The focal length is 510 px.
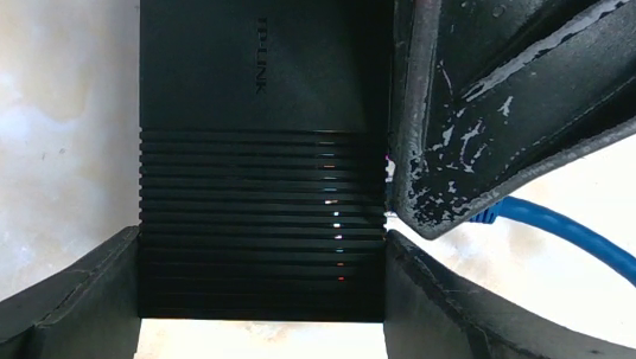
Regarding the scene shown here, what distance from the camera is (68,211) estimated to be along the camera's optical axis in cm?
15.9

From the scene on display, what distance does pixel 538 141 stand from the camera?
0.11 meters

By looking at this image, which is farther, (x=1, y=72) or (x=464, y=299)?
(x=1, y=72)

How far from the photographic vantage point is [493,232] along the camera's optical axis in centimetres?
19.4

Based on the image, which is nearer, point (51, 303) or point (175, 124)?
point (51, 303)

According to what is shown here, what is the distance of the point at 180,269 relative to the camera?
0.13 m

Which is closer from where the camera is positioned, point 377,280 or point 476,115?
point 476,115

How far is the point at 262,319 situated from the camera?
0.13 meters

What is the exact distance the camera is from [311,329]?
0.606 ft

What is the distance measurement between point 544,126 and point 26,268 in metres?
0.15

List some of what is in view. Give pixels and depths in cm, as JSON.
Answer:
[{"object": "black switch", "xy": [259, 71], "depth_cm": 13.0}]

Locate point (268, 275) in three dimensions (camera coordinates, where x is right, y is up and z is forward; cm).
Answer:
(-1.3, -2.5, 13.3)

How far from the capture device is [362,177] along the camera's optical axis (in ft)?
0.44

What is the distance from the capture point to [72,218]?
0.523 ft

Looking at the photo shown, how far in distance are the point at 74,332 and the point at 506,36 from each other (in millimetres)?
94

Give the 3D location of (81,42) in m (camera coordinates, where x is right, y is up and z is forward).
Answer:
(-0.073, 0.043, 0.151)

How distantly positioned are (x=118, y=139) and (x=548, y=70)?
0.12 meters
